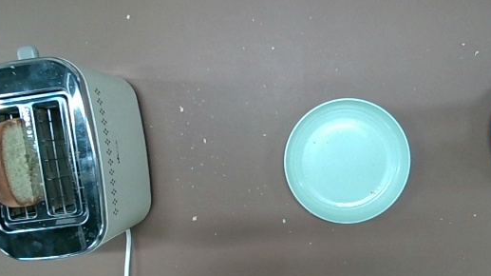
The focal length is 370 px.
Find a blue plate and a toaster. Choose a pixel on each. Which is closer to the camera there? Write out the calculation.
Blue plate: pixel (347, 151), depth ≈ 59.7 cm
Toaster: pixel (79, 113), depth ≈ 44.0 cm
Compare the depths: 44.0 < 59.7
Answer: toaster
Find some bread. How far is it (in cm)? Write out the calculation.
Position in the image: (13, 166)
Edge pixels: (3, 122), (21, 205)
Size in the image = √((21 − 3)² + (205 − 122)²) = 85 px
True size ≈ 9.8 cm
Depth = focal length × true size ÷ size in the image = 370 × 9.8 ÷ 85 = 42.7 cm
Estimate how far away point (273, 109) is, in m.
0.605
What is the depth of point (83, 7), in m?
0.612
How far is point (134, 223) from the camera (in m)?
0.563
